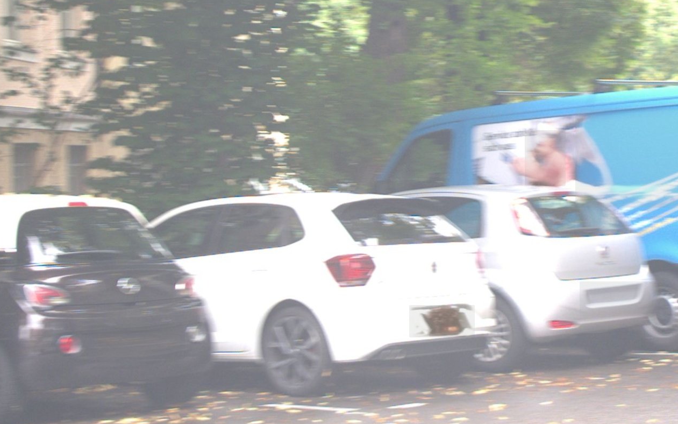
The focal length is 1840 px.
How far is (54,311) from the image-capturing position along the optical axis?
37.1ft

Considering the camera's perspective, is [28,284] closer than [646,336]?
Yes

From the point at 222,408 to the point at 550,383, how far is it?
9.17ft

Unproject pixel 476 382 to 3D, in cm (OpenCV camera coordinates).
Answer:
(103, 128, 1388)

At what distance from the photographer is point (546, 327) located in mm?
14149

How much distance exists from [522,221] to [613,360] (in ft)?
5.57

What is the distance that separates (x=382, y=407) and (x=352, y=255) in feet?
3.69

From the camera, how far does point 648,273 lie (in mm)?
14825

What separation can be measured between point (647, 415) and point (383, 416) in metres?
1.70

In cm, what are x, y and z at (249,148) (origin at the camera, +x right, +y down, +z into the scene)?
(-86, -61, 1778)

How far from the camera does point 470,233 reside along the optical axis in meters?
13.7

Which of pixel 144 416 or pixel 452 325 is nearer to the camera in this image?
pixel 144 416

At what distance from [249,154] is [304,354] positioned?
5.18 meters

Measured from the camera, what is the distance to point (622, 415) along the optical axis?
1172 centimetres

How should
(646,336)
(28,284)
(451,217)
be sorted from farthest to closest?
(646,336), (451,217), (28,284)

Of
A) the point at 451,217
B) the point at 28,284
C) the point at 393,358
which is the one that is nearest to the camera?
the point at 28,284

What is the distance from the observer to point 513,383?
13.8 m

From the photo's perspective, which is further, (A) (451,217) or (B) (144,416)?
(A) (451,217)

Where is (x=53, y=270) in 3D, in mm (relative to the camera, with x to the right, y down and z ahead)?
(-1770, 363, 11459)

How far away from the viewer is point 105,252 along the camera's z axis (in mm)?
11529

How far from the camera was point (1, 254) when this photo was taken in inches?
461

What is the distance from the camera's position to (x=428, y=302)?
42.4 ft

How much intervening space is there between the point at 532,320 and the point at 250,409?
8.34ft
